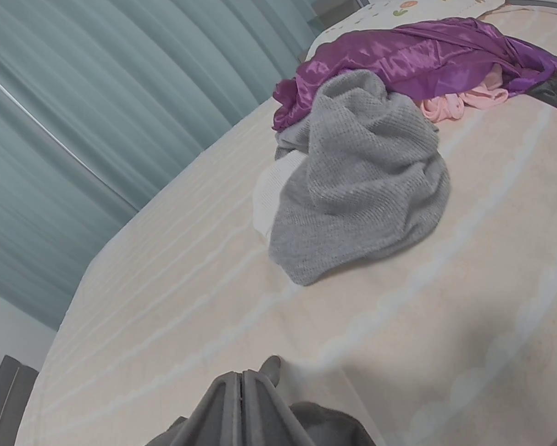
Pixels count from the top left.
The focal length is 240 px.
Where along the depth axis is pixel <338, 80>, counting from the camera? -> 201 mm, roughly.
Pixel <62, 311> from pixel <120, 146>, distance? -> The distance is about 1625 mm.
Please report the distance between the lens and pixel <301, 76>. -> I'd estimate 282 mm.
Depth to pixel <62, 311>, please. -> The depth is 1476 mm.
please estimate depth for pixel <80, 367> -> Looks like 336 mm.
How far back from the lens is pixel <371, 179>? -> 183 mm or so.
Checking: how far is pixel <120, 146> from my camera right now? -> 1133 mm, roughly.
